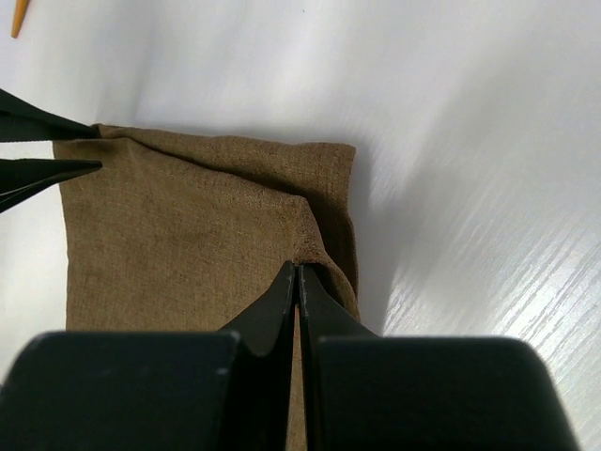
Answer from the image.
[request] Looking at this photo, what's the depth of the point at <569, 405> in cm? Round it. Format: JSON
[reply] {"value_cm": 17}
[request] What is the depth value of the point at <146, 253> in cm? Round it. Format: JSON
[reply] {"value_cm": 25}
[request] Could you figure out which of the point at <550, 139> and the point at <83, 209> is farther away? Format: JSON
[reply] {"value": "point at <83, 209>"}
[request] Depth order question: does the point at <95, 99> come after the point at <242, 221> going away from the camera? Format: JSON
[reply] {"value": true}
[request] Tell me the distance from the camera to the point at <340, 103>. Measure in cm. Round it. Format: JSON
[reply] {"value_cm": 19}
